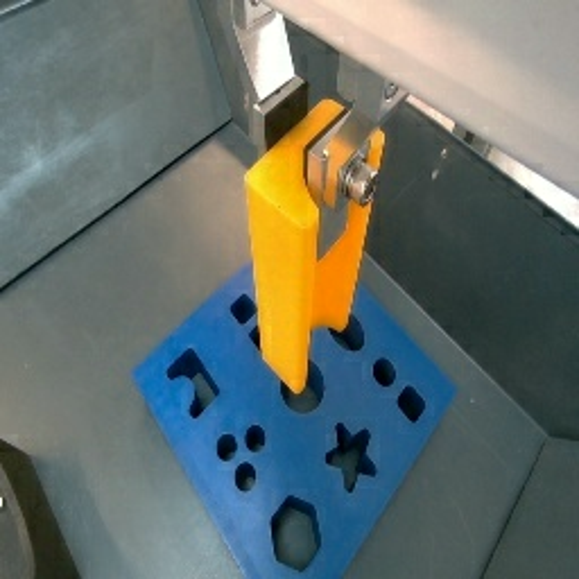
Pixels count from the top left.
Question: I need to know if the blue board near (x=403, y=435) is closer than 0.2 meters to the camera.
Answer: No

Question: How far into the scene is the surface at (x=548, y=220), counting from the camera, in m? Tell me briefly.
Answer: 0.302 meters or so.

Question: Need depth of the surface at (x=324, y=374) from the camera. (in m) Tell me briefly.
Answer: Approximately 0.347 meters.

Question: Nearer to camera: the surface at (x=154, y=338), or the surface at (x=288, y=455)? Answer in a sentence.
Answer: That would be the surface at (x=288, y=455).

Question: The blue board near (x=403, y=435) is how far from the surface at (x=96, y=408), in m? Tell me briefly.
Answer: Straight line: 0.318 meters.

